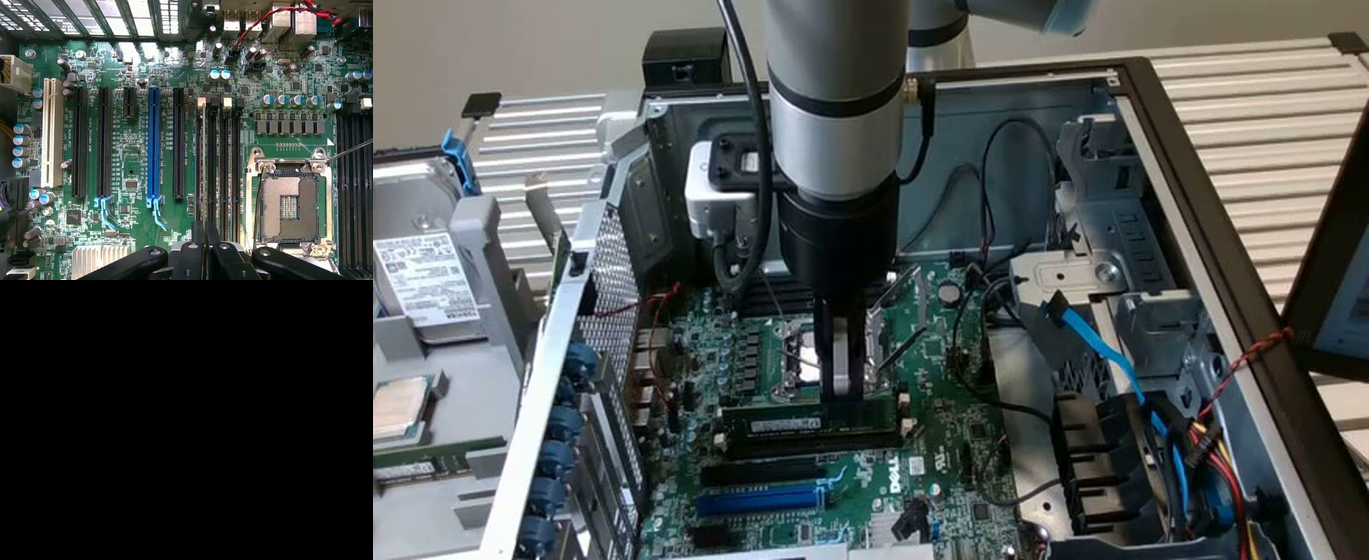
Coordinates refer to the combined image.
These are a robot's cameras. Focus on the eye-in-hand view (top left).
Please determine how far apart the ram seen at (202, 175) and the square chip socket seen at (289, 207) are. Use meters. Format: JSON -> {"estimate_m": 0.082}
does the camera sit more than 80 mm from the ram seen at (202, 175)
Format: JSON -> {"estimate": true}
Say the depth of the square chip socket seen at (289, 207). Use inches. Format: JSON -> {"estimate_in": 7.8}
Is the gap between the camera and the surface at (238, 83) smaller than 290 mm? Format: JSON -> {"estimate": true}
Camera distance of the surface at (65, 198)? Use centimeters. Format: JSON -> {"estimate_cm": 19.2}
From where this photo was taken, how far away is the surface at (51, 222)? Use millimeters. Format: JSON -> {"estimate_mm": 190}
